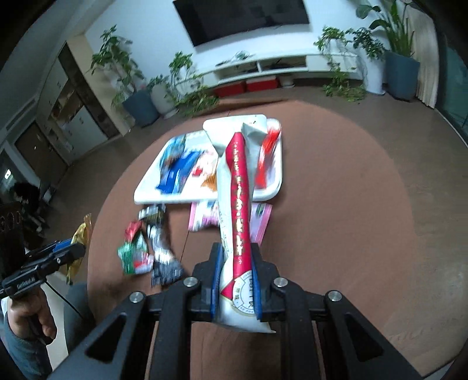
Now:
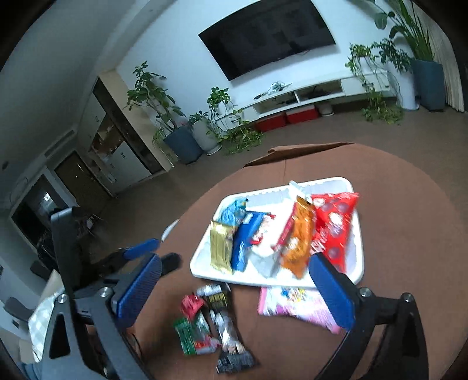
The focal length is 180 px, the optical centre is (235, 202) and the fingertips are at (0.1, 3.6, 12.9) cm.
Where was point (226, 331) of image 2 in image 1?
[158, 242]
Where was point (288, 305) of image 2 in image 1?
[211, 216]
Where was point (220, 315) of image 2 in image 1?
[154, 227]
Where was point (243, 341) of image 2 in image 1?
[174, 254]
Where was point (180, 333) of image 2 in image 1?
[122, 256]
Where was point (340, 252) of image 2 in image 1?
[261, 173]
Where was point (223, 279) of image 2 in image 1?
[160, 201]
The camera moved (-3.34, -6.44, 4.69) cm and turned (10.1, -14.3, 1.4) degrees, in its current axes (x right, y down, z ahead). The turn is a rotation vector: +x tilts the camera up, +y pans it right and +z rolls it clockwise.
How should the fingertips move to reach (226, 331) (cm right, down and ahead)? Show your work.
Same point in image 1: (158, 242)
Lens distortion: too large to triangulate
Depth by eye ≈ 17.4 cm
Right of the camera ≈ -1.0 cm
Down from the camera ≈ 15.5 cm
From the fingertips = (right, down, depth) - fingertips = (-1.0, 15.5, 17.4) - (0.1, 3.6, 12.9) = (-1.1, 11.9, 4.5) cm
Between the fingers? no
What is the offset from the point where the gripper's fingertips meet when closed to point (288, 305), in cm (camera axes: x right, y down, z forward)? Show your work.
Same point in image 1: (211, 216)
Lens distortion: too large to triangulate
Depth by eye ≈ 17.8 cm
Right of the camera ≈ 6.3 cm
Down from the camera ≈ 12.1 cm
From the fingertips = (right, down, depth) - fingertips = (6.3, 12.1, 17.8) - (0.1, 3.6, 12.9) = (6.2, 8.5, 4.9) cm
Between the fingers? no
